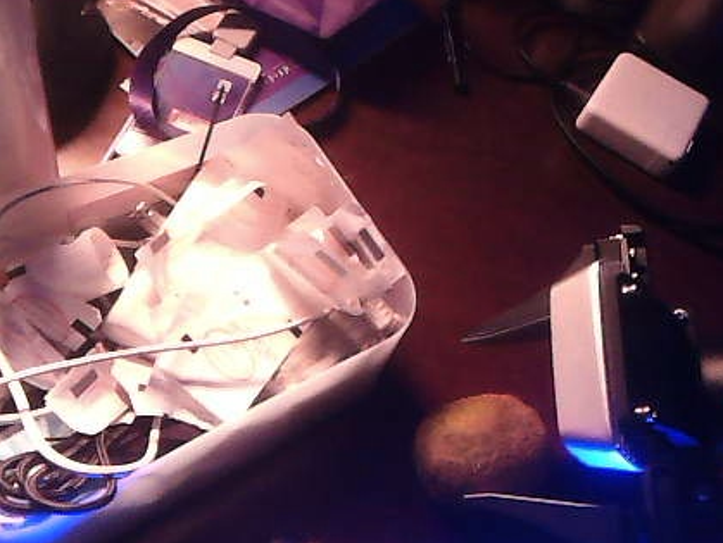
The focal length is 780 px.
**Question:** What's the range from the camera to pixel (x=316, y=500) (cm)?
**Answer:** 41.5 centimeters

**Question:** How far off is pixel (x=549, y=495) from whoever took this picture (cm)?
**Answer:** 42.1 centimeters

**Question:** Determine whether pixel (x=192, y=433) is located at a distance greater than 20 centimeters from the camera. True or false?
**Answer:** true

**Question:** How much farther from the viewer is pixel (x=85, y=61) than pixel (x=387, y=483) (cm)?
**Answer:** 7.1 centimeters

